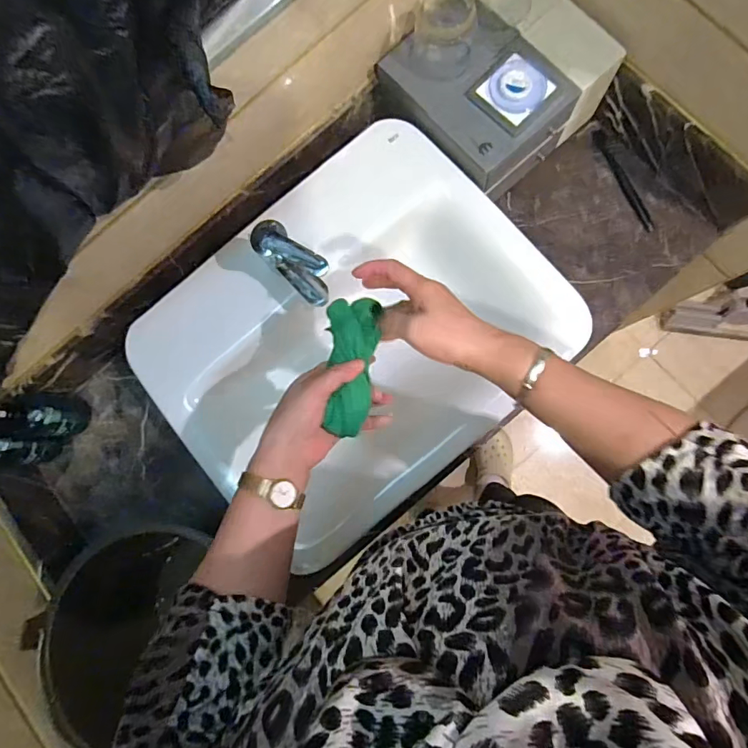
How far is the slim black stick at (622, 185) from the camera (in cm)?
74.1
